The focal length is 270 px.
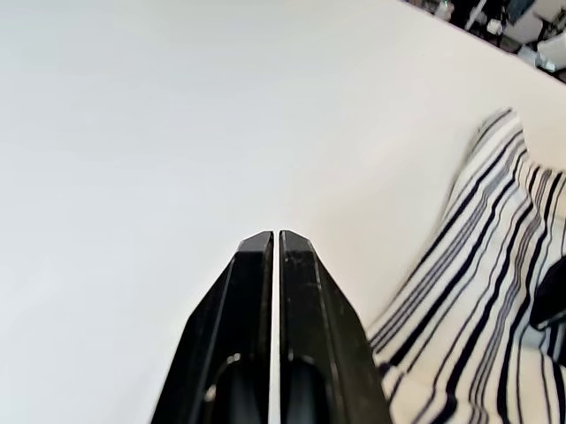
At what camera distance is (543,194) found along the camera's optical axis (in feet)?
0.779

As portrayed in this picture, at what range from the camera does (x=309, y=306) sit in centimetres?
6.1

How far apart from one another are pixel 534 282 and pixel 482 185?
8.9 centimetres

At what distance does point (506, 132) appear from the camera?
287 millimetres

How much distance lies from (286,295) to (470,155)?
271mm

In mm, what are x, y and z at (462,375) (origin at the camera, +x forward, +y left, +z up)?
(128, -85, -71)

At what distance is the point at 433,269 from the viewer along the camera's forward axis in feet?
0.538

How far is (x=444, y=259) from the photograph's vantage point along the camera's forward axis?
0.561ft

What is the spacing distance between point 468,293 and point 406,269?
40 millimetres

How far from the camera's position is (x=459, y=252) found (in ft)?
0.585

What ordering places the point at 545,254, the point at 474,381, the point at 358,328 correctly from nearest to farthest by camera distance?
the point at 358,328, the point at 474,381, the point at 545,254

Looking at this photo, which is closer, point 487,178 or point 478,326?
point 478,326

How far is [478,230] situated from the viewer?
19.6 centimetres

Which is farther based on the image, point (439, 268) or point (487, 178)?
point (487, 178)

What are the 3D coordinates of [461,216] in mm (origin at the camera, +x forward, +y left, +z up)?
(199, -130, 8)

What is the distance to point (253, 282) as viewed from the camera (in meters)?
0.067

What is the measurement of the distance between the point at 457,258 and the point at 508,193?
0.357 feet

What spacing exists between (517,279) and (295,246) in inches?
7.10

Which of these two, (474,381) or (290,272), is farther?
(474,381)

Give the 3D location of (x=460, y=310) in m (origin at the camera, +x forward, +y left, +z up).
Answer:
(0.150, -0.098, -0.047)

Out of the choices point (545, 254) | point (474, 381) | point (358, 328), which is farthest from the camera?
point (545, 254)

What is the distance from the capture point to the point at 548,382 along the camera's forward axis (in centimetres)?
13.5
